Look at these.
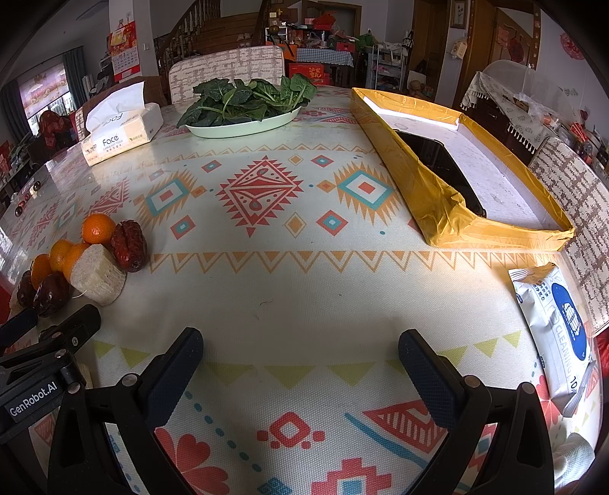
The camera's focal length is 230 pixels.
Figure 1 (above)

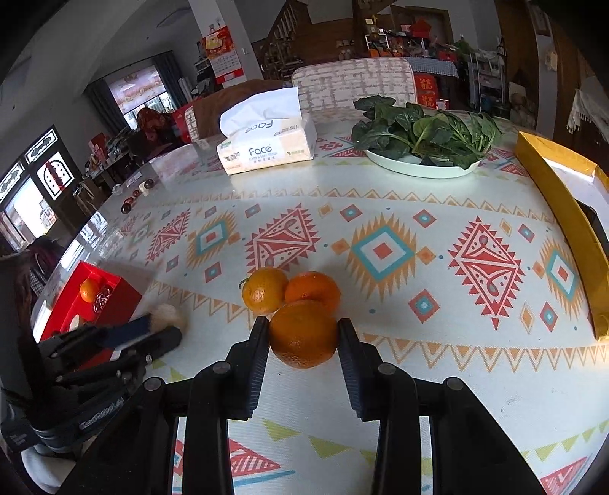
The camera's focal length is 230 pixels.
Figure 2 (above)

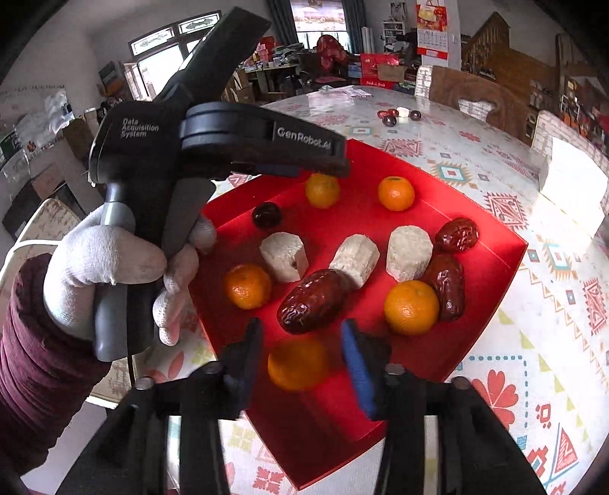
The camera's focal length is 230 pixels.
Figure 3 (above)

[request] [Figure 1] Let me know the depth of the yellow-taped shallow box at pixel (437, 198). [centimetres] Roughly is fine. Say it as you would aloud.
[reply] thirteen centimetres
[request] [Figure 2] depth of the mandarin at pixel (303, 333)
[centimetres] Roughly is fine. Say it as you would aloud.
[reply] ten centimetres
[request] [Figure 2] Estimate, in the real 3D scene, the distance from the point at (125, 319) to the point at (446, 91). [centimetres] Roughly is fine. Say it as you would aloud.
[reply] three hundred forty-five centimetres
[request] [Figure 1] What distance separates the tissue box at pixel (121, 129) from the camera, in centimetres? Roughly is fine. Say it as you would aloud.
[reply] twenty-three centimetres
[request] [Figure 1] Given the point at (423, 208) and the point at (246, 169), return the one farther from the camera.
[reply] the point at (246, 169)
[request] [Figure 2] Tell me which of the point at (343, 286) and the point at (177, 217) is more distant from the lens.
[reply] the point at (177, 217)
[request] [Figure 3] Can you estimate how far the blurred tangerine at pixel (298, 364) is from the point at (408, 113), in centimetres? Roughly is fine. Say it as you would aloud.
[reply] fifty-one centimetres
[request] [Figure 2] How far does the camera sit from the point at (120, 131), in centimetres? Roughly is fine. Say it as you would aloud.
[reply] two hundred sixty-two centimetres
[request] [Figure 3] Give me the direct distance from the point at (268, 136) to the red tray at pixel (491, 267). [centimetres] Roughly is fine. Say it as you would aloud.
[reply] twenty centimetres
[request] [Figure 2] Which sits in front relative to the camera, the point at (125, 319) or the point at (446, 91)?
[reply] the point at (125, 319)
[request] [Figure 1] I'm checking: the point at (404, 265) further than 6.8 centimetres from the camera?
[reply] yes
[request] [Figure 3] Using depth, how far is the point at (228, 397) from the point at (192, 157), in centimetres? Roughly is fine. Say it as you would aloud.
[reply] nine centimetres
